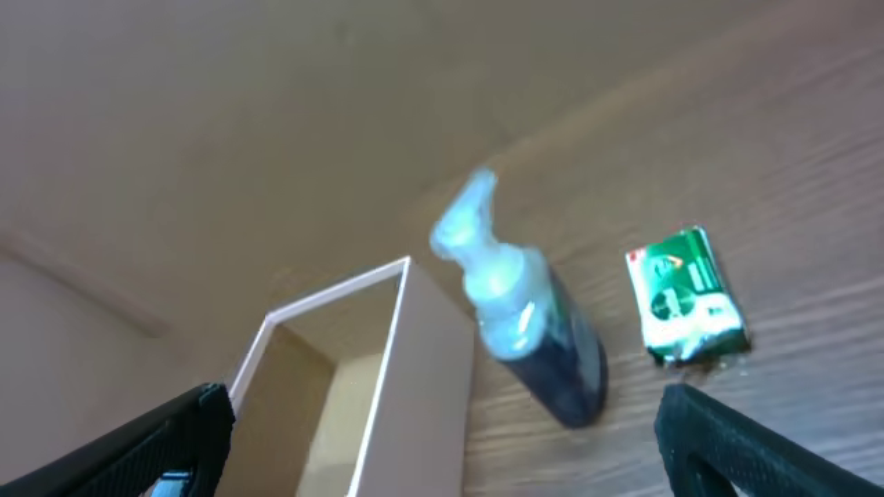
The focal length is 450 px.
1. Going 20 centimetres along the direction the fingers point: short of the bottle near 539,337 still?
No
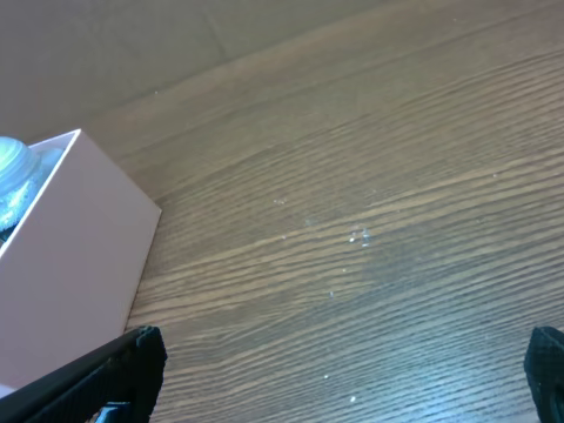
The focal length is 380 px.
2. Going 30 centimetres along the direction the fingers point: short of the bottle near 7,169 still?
No
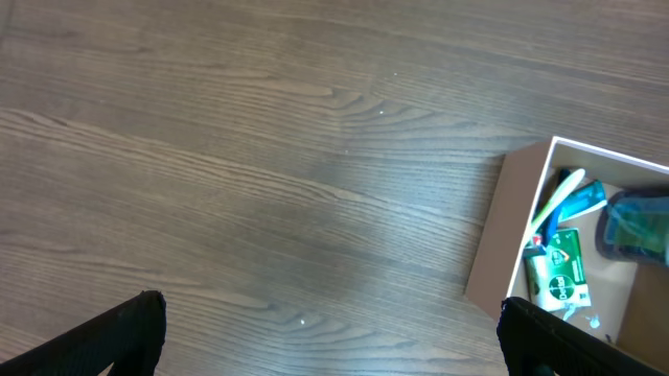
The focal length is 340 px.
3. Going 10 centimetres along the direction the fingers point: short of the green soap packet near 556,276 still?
Yes
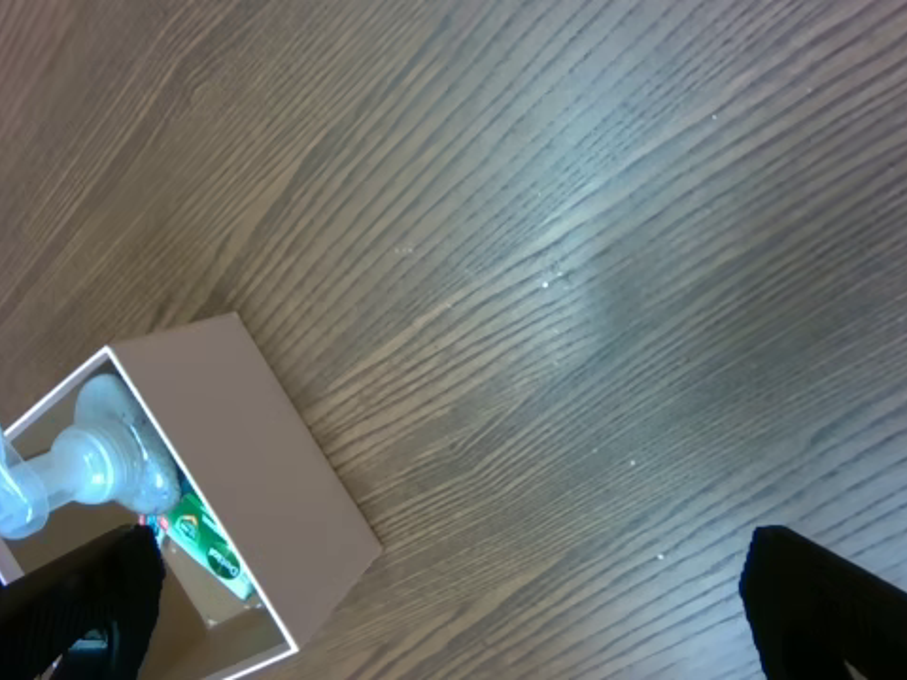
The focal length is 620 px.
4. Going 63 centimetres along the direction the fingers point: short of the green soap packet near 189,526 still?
No
